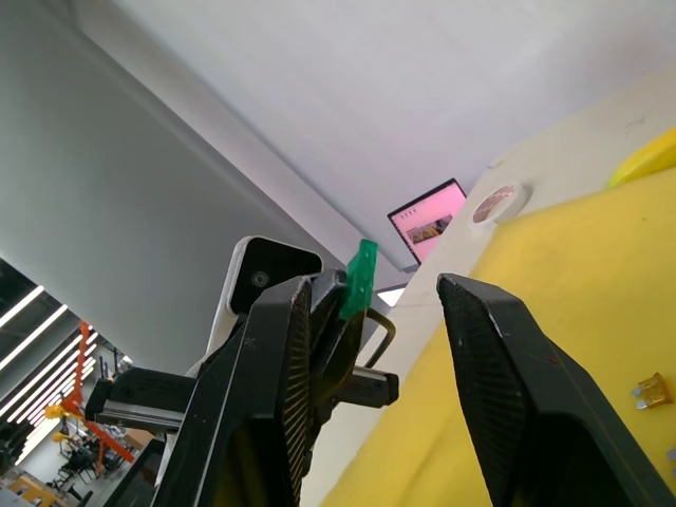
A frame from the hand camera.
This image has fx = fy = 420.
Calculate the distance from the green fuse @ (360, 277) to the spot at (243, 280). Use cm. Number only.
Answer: 11.7
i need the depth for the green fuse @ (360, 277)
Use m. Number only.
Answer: 0.103
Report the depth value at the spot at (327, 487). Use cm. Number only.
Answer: 46.1
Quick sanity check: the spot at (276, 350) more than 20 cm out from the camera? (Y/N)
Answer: N.
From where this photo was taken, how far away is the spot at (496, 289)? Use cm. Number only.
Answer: 8.4
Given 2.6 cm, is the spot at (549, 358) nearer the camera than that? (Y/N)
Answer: N.
